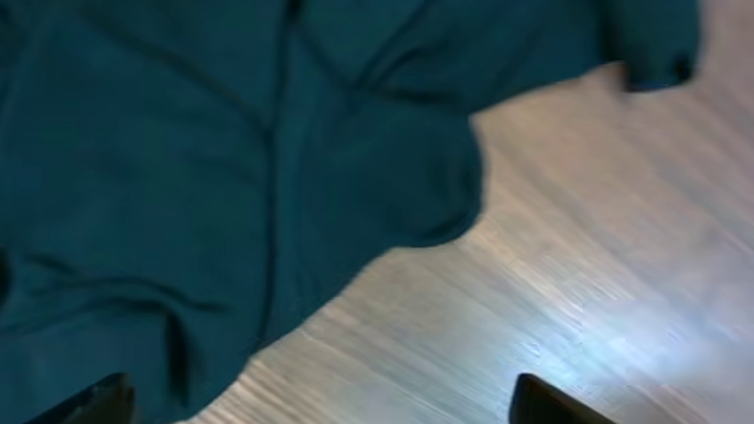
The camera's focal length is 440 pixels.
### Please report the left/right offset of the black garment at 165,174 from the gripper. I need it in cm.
Best guess: 7.1cm to the left.

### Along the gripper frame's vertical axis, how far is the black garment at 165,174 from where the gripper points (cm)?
Move 1.4cm up.

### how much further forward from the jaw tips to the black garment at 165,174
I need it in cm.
I'd say 11.7cm.

